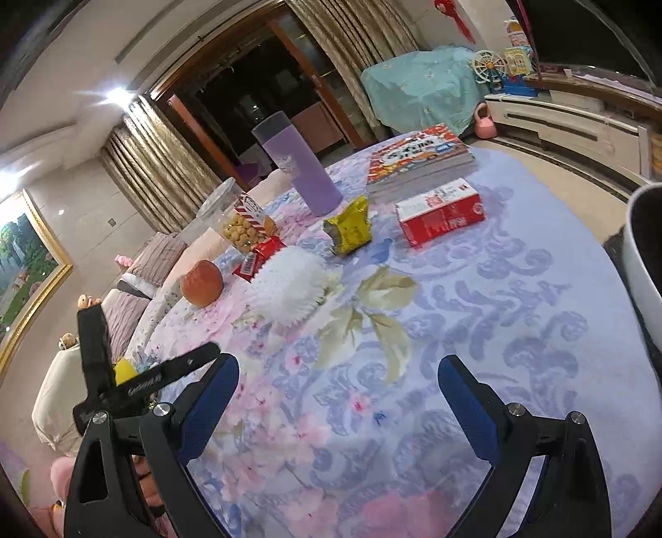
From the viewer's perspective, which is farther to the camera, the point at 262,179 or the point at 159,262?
the point at 262,179

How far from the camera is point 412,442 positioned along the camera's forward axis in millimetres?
123

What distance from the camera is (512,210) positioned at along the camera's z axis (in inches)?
7.58

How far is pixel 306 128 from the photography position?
3090mm

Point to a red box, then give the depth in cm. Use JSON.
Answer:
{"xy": [441, 217], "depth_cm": 22.2}

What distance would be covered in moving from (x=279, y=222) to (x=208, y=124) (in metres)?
3.270

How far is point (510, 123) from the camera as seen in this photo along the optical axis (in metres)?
1.077

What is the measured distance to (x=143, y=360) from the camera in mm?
400

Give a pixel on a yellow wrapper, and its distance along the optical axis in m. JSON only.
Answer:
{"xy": [350, 228], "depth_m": 0.282}

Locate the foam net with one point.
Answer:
(290, 286)

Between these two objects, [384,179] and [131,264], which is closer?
[384,179]

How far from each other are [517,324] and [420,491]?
0.114 metres

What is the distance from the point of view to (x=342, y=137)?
318.2 cm

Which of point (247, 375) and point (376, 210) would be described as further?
point (376, 210)

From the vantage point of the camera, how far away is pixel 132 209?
2212mm

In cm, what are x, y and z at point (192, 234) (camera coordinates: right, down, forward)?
(-154.0, -52.7, 237.1)

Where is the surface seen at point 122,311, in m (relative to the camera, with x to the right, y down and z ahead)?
(-1.704, 0.219, 1.484)

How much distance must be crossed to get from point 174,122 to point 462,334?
10.301 feet

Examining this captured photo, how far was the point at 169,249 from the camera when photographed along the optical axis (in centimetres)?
213.2

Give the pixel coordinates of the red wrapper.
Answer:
(259, 259)

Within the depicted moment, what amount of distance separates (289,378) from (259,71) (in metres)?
3.672
